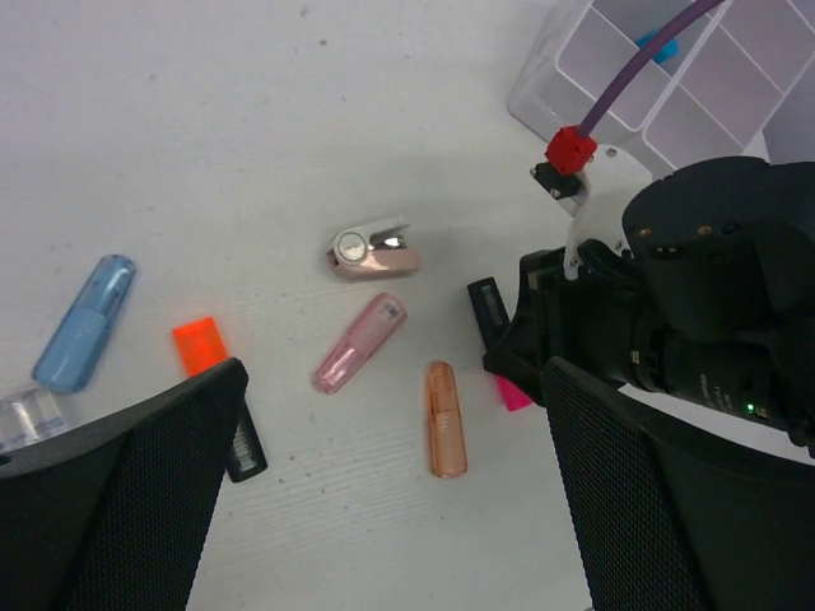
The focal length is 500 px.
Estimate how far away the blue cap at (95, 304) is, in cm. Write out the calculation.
Actual span: about 8.5 cm
Edge pixels: (53, 389), (120, 255)
Span in pixels = sqrt((120 - 53)^2 + (389 - 255)^2) = 150 px
Depth = focal length * actual span / span in pixels = 500 * 8.5 / 150 = 28.3 cm
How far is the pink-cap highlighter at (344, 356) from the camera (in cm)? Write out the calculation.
Actual span: about 8.5 cm
Edge pixels: (315, 388), (397, 301)
Span in pixels = sqrt((397 - 315)^2 + (388 - 301)^2) = 120 px
Depth = focal length * actual span / span in pixels = 500 * 8.5 / 120 = 35.4 cm
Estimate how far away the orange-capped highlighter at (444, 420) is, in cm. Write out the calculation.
Actual span: about 8.6 cm
Edge pixels: (439, 361), (450, 478)
Span in pixels = sqrt((450 - 439)^2 + (478 - 361)^2) = 118 px
Depth = focal length * actual span / span in pixels = 500 * 8.6 / 118 = 36.4 cm
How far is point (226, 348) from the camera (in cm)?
32.7
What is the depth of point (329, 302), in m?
0.36
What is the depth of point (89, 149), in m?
0.31
